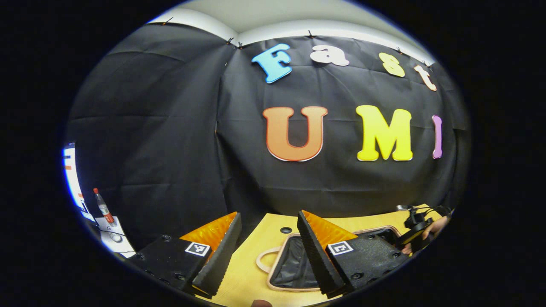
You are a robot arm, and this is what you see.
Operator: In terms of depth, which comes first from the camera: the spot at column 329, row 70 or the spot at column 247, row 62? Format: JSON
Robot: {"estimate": "spot at column 329, row 70"}
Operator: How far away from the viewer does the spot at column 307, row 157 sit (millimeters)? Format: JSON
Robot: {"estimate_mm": 575}
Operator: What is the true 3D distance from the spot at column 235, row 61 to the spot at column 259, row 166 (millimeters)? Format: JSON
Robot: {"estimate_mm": 728}
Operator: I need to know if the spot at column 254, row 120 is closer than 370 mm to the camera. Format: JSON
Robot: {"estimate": false}
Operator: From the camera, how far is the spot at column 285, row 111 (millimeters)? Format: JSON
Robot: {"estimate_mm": 609}
